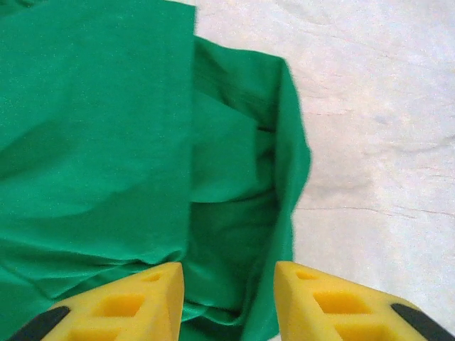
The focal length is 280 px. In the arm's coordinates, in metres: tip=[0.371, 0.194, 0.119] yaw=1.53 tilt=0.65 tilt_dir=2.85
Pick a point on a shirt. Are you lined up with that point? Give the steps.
Shirt: pixel (235, 199)
Going straight down, the gripper lands at: (203, 250)
Offset right in the image ≈ 0.022 m
Offset up in the image ≈ 0.031 m
Image right, in the arm's axes = (cos(yaw), sin(yaw)) = (cos(1.53), sin(1.53)) = (0.041, 0.999)
Image up, in the arm's axes = (-sin(yaw), cos(yaw)) = (-0.999, 0.041)
Move = offset right * image right + offset up * image up = 0.022 * (0.041, 0.999) + 0.031 * (-0.999, 0.041) = (-0.030, 0.023) m
New position = tip + move = (0.371, 0.194) + (-0.030, 0.023) = (0.341, 0.217) m
Distance to move = sqrt((-0.030)^2 + 0.023^2) = 0.038 m
Lined up (within 0.02 m)? 0.038 >= 0.02, so no
